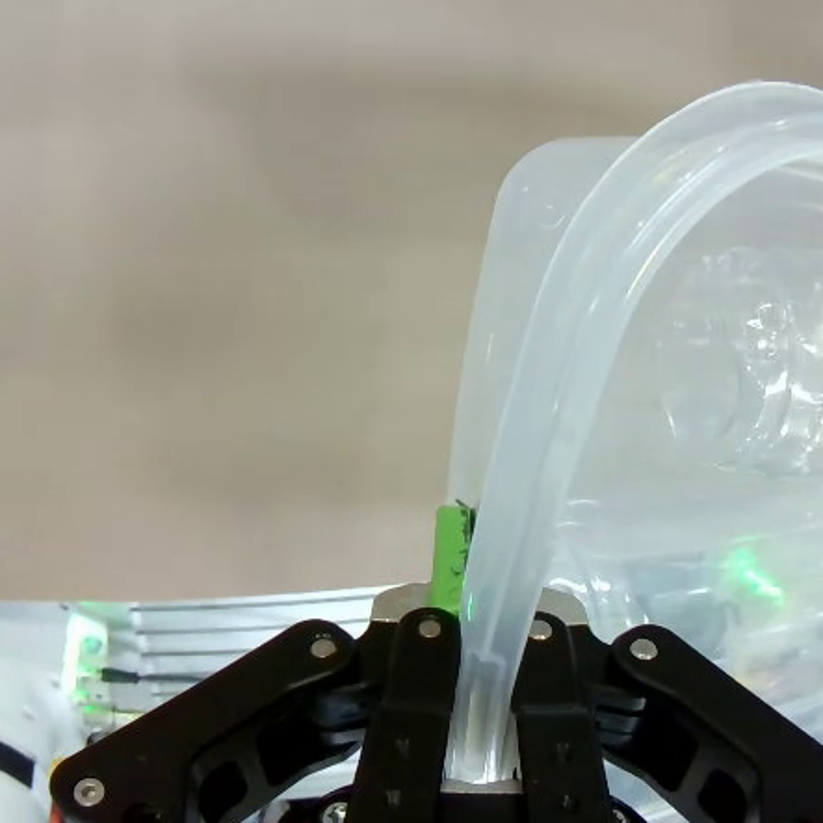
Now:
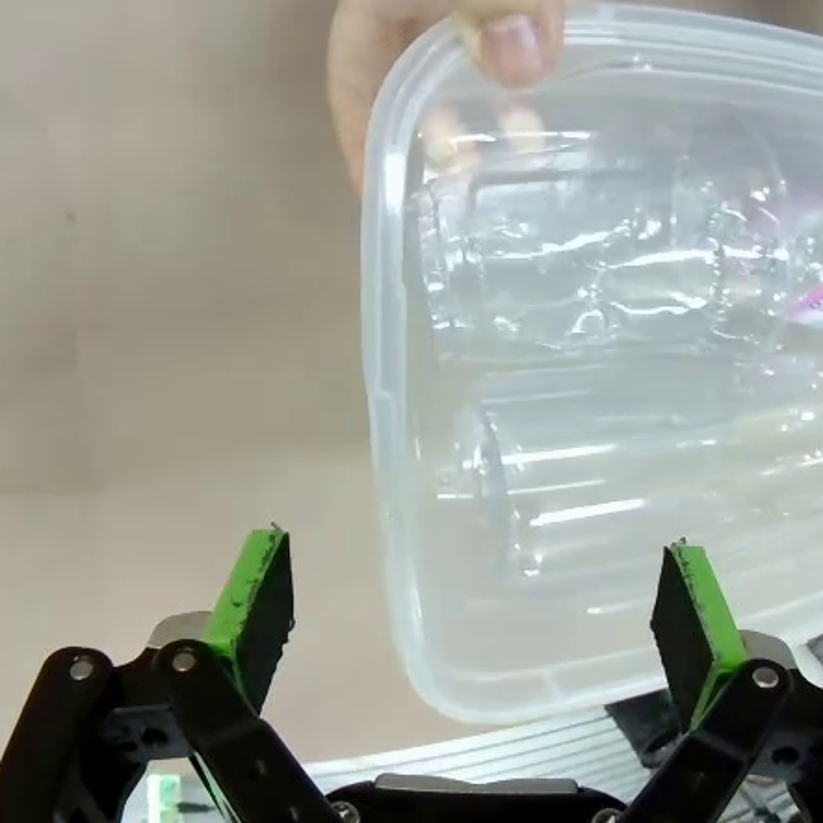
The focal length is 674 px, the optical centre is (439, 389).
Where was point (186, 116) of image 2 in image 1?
out of view
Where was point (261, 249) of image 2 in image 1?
out of view
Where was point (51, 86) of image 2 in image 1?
out of view
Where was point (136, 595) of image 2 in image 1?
[73, 293]
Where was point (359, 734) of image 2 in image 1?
[348, 554]
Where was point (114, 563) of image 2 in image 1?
[51, 240]
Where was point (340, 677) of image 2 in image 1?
[335, 456]
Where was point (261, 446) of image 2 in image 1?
[281, 77]
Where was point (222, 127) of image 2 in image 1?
out of view
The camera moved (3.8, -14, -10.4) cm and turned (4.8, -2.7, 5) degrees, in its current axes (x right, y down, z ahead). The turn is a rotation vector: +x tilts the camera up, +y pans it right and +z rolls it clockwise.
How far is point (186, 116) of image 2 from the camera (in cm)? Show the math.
Match in image 1: out of view, so can't triangulate
Depth ~ 31.1 cm
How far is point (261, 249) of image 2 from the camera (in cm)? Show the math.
Match in image 1: out of view, so can't triangulate
Depth ~ 34.6 cm
